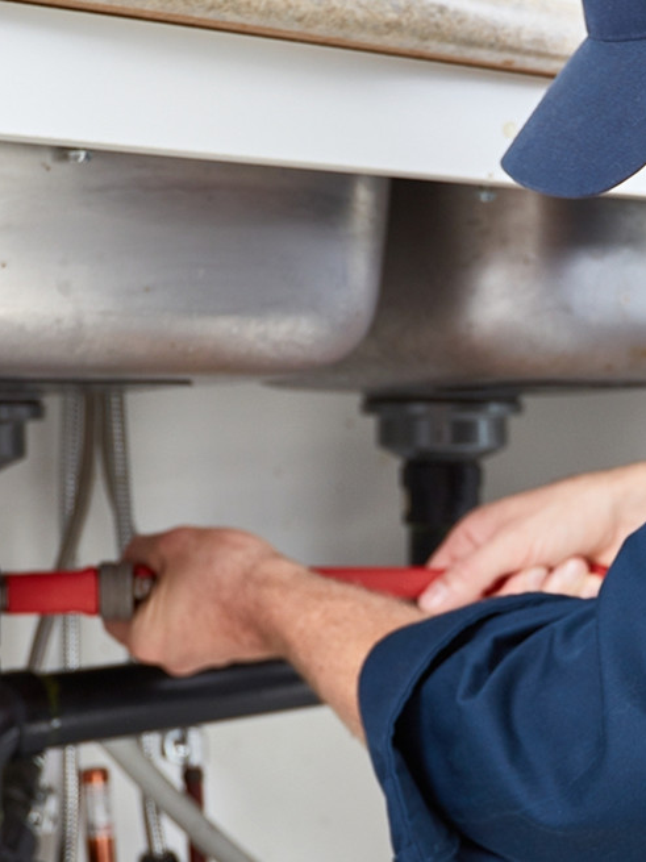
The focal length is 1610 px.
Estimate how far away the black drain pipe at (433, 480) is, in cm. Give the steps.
Edge pixels: (422, 395), (422, 563)
True size ≈ 12.6 cm
Size in the image = 563 - 395 = 168 px
Depth = focal length * true size / size in the image = 1610 * 12.6 / 168 = 120.8 cm
